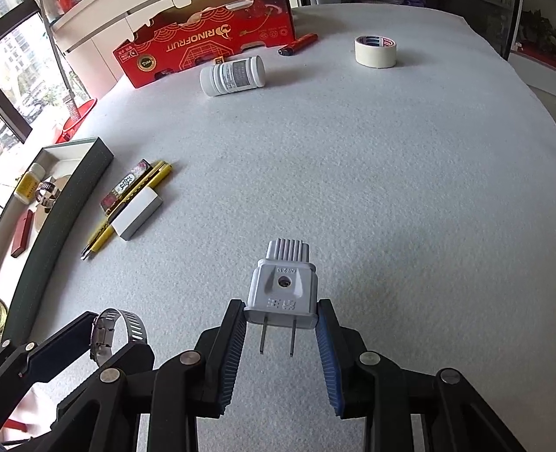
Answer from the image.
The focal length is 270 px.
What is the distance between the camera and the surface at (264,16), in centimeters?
30.5 centimeters or so.
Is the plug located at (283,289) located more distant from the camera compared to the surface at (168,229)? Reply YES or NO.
NO
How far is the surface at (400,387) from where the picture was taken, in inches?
Maybe 2.4 inches.
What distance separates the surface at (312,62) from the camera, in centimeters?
Estimated at 30.2 centimeters.
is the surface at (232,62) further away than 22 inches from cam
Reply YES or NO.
NO
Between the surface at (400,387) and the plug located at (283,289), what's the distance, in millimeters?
Close to 66 millimeters.
